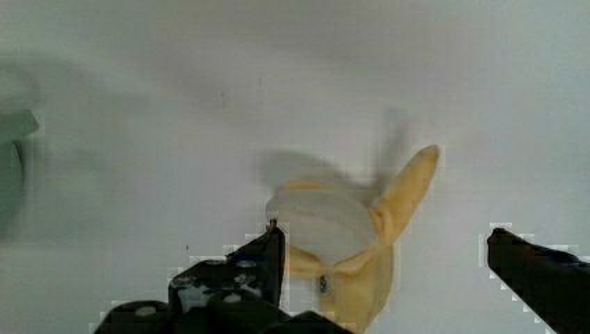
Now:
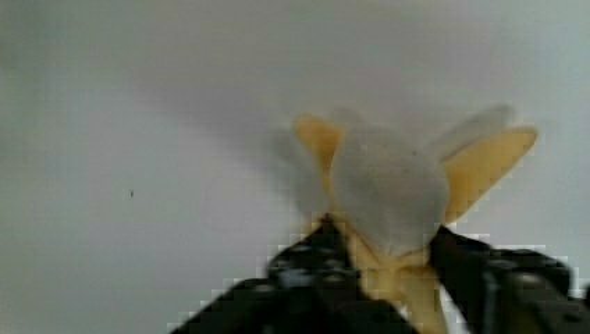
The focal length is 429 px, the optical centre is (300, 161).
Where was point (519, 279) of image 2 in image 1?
on the gripper
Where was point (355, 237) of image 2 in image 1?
moved
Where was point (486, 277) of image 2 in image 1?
on the gripper
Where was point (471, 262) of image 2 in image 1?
on the gripper
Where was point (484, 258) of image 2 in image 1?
on the gripper
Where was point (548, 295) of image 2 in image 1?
on the gripper
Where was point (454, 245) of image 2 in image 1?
on the gripper
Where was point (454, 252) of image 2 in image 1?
on the gripper
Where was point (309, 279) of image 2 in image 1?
on the gripper
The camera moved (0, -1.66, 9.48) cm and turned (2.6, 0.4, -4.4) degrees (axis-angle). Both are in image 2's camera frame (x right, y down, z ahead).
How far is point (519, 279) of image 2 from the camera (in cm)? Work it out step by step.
In image 1: it moves with the camera, so can't triangulate
Depth ≈ 11.4 cm
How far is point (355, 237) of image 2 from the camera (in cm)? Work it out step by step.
In image 1: it moved, so can't triangulate
Depth ≈ 16.8 cm
